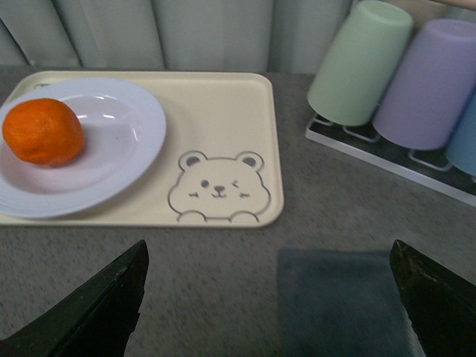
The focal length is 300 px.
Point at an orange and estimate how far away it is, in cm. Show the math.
Pixel: (42, 130)
Endpoints: (43, 98), (43, 164)
Span in the image = 164 - 98 = 66 px
Real span: about 7.3 cm
Distance = focal length * real span / span in the image = 300 * 7.3 / 66 = 33.2 cm
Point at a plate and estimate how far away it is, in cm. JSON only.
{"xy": [121, 117], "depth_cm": 41.2}
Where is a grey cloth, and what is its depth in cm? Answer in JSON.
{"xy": [341, 308], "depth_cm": 25.5}
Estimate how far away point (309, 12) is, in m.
0.426
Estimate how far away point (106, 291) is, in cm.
7.4
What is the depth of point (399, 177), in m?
0.360
